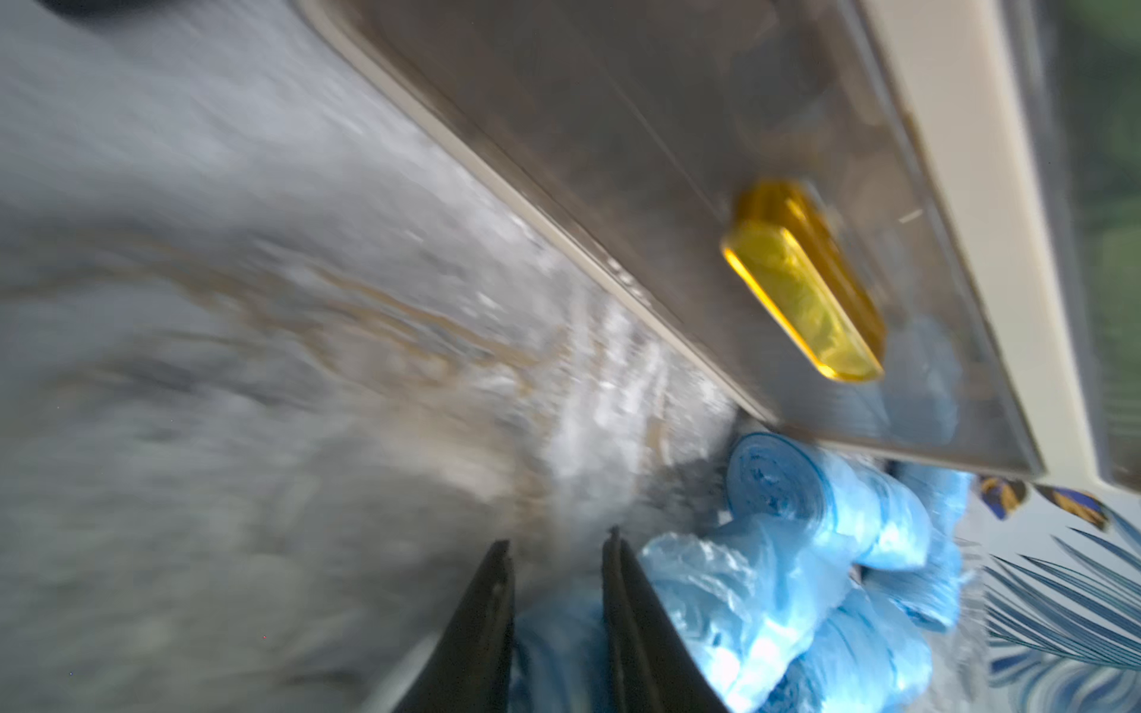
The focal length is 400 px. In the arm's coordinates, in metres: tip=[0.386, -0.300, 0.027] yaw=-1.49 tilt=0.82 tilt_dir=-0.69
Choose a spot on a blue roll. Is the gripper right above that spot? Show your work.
Blue roll: pixel (790, 481)
Where the gripper would land: (531, 544)
Gap right in the image: about 0.088 m
Gap up in the image: about 0.008 m
Image right, in the arm's axes = (cos(yaw), sin(yaw)) = (cos(-1.49), sin(-1.49)) = (0.081, -0.997)
Image up, in the arm's axes = (-sin(yaw), cos(yaw)) = (0.997, 0.081)
Move = gap right * image right + gap up * image up = 0.088 * (0.081, -0.997) + 0.008 * (0.997, 0.081) = (0.015, -0.087) m
New position = tip + move = (0.386, -0.300) + (0.015, -0.087) = (0.401, -0.387) m
Length of the move = sqrt(0.015^2 + (-0.087)^2) = 0.088 m
Lined up (within 0.02 m)? 0.088 >= 0.02, so no
